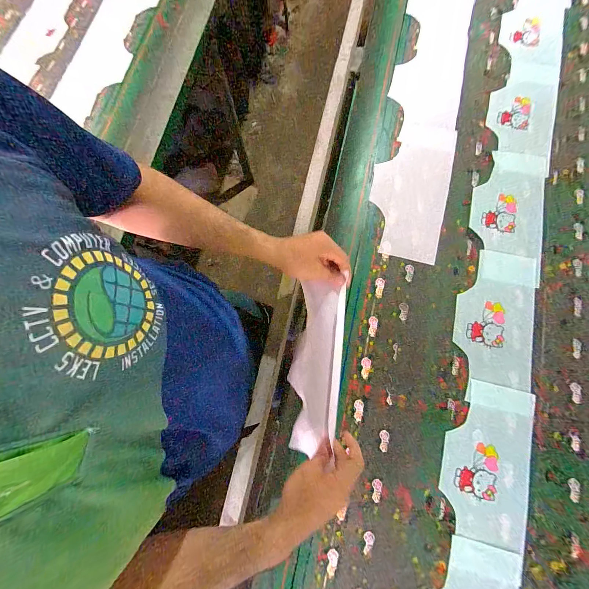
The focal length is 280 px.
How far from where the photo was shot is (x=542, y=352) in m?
0.51

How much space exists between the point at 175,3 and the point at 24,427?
1105 mm

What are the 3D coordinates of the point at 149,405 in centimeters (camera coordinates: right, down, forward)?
(-12.4, 9.5, 23.9)

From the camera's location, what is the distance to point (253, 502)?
0.43 metres

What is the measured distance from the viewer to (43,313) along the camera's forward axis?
158mm

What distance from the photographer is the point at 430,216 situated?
1.889ft

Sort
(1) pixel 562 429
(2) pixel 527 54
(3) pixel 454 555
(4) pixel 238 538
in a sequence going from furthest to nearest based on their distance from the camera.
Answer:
(2) pixel 527 54, (1) pixel 562 429, (3) pixel 454 555, (4) pixel 238 538

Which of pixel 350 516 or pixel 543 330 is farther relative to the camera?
pixel 543 330

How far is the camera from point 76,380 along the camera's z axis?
17.5 cm

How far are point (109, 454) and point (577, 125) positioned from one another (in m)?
1.00

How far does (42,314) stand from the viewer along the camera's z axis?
15.7cm

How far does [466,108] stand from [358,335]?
1.917 ft

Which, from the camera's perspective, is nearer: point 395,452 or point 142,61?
point 395,452

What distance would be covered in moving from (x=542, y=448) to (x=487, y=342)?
19.6cm

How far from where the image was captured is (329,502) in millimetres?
380

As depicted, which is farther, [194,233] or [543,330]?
[543,330]

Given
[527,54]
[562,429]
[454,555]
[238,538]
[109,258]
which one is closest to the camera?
[109,258]

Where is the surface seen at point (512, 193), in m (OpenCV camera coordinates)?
(0.457, -0.211, 0.586)

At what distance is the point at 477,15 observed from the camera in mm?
711

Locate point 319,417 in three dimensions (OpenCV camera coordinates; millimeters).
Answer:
(44, 214, 487)

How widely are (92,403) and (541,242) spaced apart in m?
0.76

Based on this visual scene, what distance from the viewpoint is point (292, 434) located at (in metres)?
0.49

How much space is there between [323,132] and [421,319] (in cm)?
46.5
